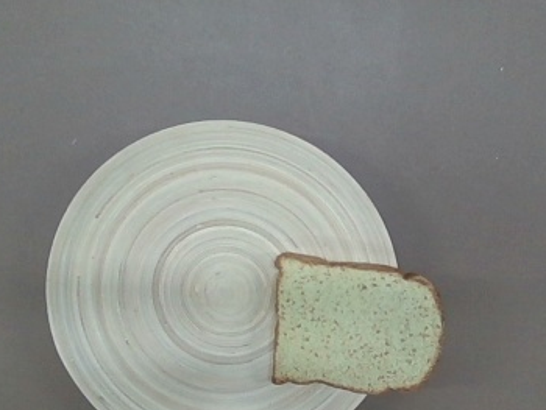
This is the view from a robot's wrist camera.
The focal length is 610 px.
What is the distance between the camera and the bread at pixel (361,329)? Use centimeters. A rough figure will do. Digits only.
51
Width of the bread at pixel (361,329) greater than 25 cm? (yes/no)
No
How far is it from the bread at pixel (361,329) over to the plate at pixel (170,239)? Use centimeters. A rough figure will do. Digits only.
18
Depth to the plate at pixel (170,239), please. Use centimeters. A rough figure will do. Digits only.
53
